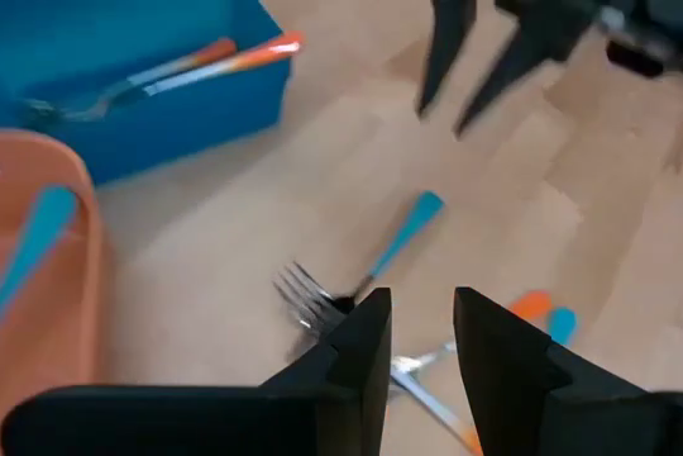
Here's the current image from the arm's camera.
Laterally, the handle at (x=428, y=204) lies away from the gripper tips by 1.0 in to the right.
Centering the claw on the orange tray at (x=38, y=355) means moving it 7.9 in to the left and 3.3 in down.
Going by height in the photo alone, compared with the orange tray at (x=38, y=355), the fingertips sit higher.
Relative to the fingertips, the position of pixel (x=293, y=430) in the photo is lower.
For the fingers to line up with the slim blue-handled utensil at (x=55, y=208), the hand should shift 7.4 in to the left.
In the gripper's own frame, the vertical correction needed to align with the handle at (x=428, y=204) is 1.4 in down.
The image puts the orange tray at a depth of 8.8 in.
